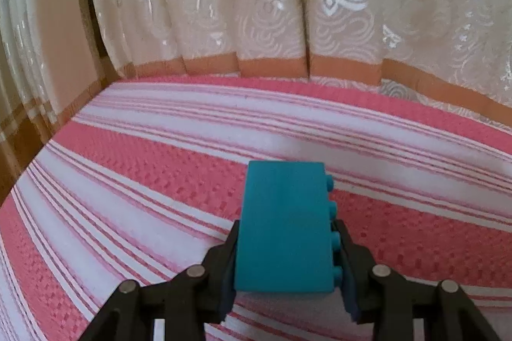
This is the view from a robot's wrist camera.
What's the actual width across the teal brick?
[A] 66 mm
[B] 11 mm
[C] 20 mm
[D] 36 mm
D

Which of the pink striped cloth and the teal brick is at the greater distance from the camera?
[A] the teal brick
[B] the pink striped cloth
B

